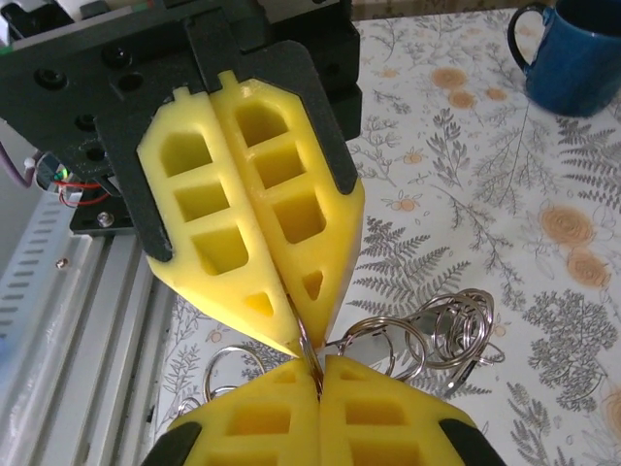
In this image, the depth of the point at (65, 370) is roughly 27 cm.
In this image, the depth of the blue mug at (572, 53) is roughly 33 cm.
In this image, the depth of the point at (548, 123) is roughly 38 cm.
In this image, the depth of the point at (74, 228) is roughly 33 cm.
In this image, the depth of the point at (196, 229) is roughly 8 cm.
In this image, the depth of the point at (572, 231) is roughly 31 cm.
